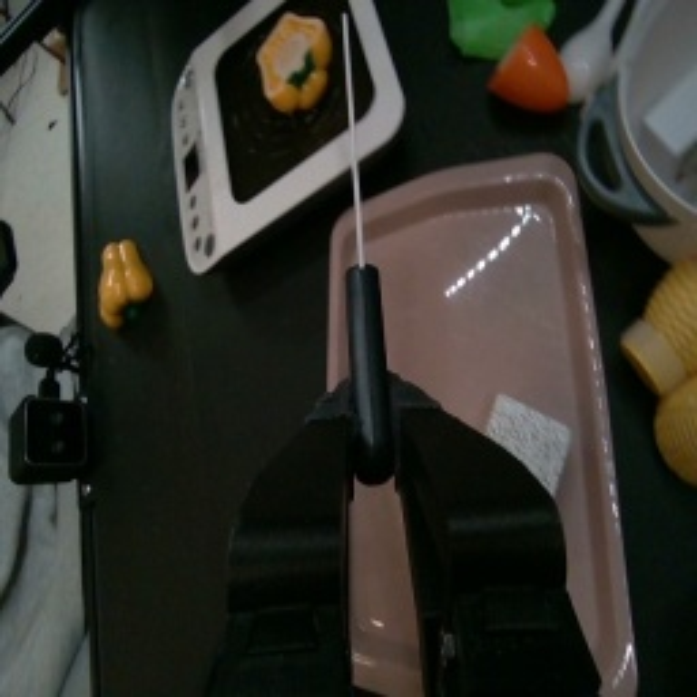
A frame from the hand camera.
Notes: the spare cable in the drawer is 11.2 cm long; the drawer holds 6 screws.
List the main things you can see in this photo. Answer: Gripper, thin-bladed tool, tray, white block, toy peppers, flat device with buttons, pot, orange and green objects, yellow textured object, small camera-like device
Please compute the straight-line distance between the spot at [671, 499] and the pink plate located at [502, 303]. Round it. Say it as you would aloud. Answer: Eleven centimetres
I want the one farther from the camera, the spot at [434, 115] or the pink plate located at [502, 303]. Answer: The spot at [434, 115]
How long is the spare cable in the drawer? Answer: The spare cable in the drawer is 11.2 cm long.
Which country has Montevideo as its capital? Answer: Uruguay
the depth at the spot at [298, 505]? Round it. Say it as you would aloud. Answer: Eight centimetres
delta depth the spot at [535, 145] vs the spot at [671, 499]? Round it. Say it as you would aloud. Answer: Six centimetres
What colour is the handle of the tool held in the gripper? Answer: Black
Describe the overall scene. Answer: A black gripper holds a thin tool over a dark table with a shiny tray on it. Around the tray are toy food pieces, a flat device with buttons, part of a pot and a yellow textured object. Some grey fabric and a small black device are visible at the left edge.
